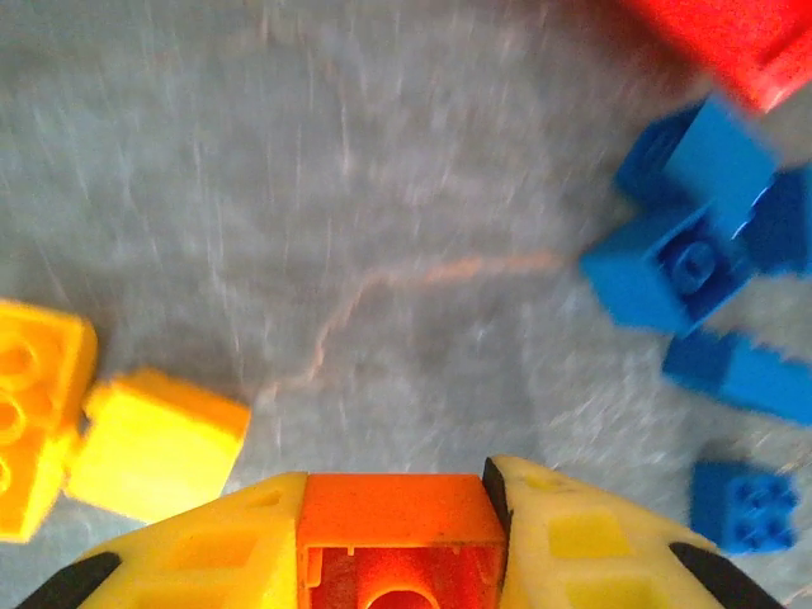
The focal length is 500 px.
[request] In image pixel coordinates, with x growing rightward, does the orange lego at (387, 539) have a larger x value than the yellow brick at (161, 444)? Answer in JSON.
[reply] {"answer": "yes"}
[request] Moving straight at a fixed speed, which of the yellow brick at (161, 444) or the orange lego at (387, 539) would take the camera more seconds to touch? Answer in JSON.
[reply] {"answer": "the yellow brick"}
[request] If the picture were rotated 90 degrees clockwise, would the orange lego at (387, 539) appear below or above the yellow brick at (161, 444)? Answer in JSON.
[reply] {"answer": "below"}
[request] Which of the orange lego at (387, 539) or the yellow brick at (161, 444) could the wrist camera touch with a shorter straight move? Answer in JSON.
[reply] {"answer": "the orange lego"}
